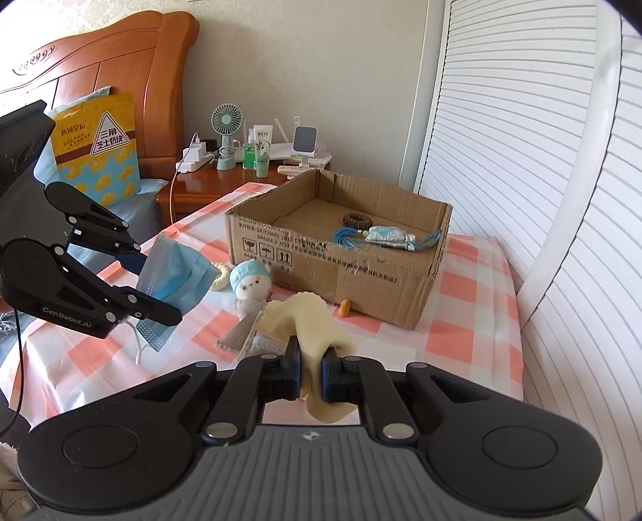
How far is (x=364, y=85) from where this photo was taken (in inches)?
34.62

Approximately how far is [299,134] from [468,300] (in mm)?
660

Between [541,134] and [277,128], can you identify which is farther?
[277,128]

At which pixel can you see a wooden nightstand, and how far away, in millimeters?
(217, 184), 771 millimeters

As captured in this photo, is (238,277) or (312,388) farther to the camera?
(238,277)

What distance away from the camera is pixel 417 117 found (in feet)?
3.00

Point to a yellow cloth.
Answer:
(309, 325)

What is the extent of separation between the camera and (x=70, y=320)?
126 mm

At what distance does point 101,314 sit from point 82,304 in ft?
0.05

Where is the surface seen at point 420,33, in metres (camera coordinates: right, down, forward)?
(0.371, -0.832, 0.730)

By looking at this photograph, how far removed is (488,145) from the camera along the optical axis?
54.9 cm

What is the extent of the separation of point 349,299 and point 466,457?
28.0 centimetres

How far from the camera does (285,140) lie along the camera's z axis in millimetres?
996

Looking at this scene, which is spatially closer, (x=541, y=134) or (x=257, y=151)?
(x=541, y=134)

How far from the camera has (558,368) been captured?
11.12 inches

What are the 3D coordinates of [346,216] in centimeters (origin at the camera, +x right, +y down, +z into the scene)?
(5.5, -9.4, 47.6)

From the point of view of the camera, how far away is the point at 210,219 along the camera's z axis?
491 mm

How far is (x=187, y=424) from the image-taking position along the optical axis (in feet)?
0.21

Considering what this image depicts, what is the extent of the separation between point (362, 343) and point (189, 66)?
1.10 meters
